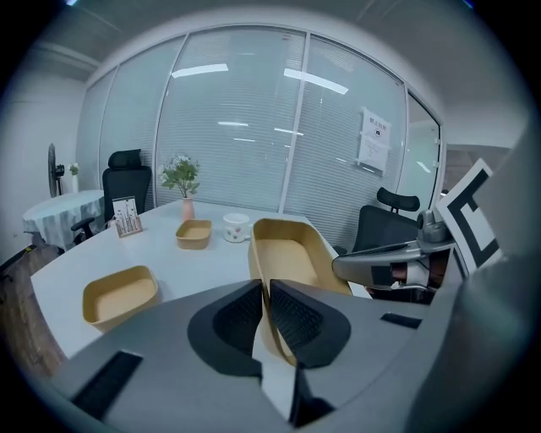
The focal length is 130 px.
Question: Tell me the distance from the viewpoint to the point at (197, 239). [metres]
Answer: 0.365 m

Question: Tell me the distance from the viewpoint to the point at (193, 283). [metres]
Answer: 0.257 m

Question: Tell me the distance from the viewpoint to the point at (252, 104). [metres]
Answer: 0.704 m

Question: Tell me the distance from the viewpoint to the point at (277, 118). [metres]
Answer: 0.742 m

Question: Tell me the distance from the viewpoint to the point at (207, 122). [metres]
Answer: 0.733 m

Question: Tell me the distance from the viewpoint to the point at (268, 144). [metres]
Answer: 0.801 m

